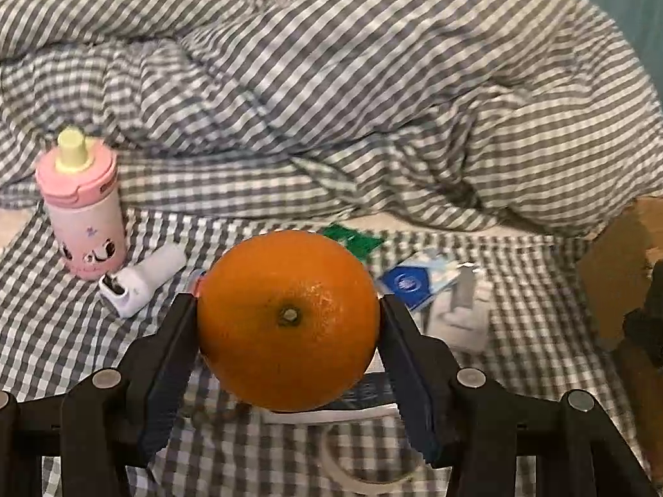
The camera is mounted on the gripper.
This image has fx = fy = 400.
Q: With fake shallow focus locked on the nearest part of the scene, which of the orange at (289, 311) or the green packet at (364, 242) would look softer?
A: The green packet.
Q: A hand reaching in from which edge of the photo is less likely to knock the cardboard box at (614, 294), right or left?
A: Left.
